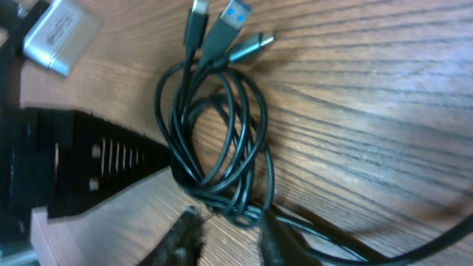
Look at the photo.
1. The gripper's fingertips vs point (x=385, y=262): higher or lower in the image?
Higher.
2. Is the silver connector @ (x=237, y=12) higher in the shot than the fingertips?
Yes.
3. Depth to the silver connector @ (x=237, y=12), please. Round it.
14 cm.
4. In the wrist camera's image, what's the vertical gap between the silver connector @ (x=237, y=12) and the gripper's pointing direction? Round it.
Up by 8 cm.
